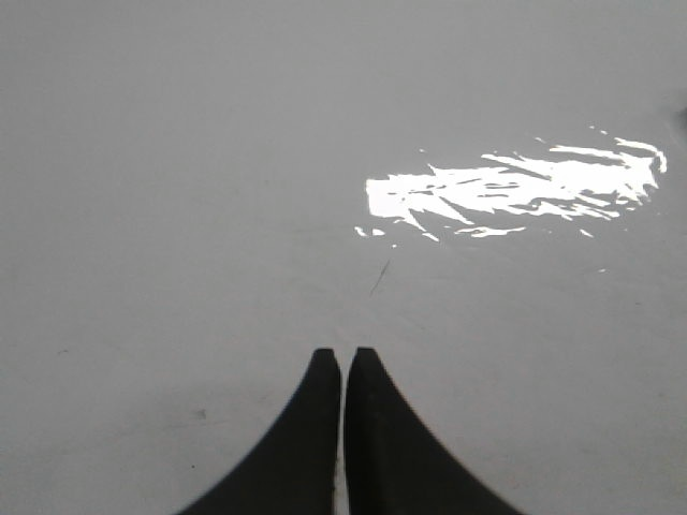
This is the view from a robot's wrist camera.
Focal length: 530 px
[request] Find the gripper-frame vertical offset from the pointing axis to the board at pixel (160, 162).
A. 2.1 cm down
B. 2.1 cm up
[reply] B. 2.1 cm up
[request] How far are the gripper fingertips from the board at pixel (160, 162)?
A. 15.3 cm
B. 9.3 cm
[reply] A. 15.3 cm
